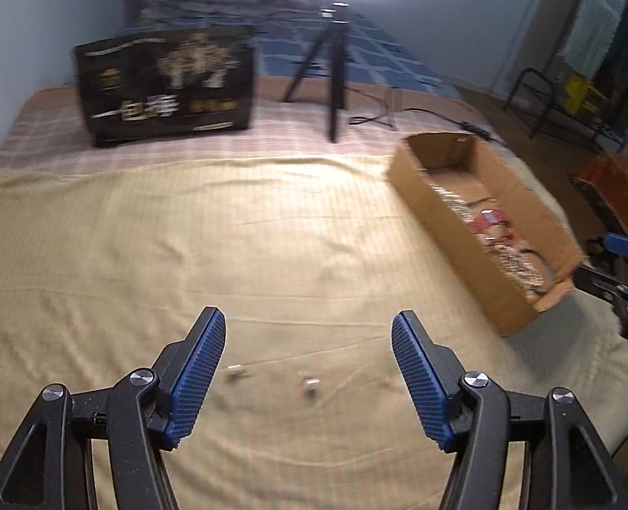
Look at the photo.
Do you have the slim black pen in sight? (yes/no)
no
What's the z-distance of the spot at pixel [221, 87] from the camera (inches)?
That's 14.3 in.
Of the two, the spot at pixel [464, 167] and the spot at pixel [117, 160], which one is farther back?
The spot at pixel [464, 167].
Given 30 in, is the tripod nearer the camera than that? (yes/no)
yes
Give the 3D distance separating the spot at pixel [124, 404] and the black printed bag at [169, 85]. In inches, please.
The distance is about 15.5 in.
